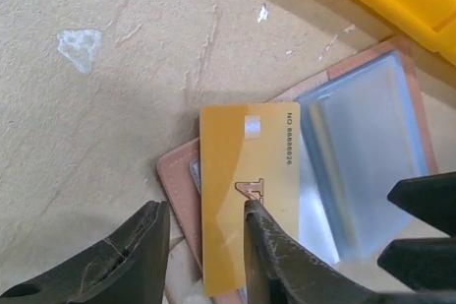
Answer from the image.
I want a half-size crop that excludes the part of the card holder at <344, 95>. Which half do I discard, left or right?
(A) right
(B) left
-> A
Would the test x < width / 2 evaluate to true for the card holder at <344, 95>?
(A) no
(B) yes
-> A
